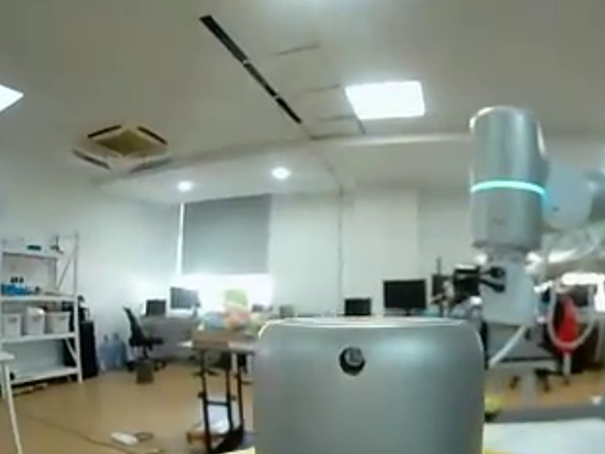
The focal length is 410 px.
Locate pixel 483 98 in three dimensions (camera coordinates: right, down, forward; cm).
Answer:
(149.5, -114.7, 318.0)

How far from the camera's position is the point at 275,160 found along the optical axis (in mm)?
4624

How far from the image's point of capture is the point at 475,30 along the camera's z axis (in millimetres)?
2287

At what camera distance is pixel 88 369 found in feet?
14.242

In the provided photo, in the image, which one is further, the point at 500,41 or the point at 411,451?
the point at 500,41

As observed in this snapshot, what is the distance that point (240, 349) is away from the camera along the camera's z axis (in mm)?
2080

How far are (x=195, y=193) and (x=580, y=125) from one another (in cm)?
478.2

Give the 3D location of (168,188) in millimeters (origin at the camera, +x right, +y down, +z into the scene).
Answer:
(-1801, -544, 5309)

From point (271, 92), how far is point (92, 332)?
3.520 metres

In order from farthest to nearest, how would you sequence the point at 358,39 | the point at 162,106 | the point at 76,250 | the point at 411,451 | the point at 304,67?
the point at 76,250 > the point at 162,106 > the point at 304,67 > the point at 358,39 > the point at 411,451

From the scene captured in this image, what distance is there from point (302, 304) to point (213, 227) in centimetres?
168.9

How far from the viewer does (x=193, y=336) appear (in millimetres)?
2216

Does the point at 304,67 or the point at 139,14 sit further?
the point at 304,67

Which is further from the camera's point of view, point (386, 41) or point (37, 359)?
point (37, 359)

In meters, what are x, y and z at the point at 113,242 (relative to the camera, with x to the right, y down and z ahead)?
(-2.547, 0.141, 5.135)

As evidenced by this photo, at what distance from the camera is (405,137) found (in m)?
3.989

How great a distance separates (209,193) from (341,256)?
204.1 cm

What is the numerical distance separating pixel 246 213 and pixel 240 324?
10.853 feet

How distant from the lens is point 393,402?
0.066 m

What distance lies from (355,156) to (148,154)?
7.729 ft

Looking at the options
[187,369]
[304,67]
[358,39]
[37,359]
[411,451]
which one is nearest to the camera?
[411,451]

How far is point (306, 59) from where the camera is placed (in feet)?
9.220

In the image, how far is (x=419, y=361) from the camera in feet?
0.223
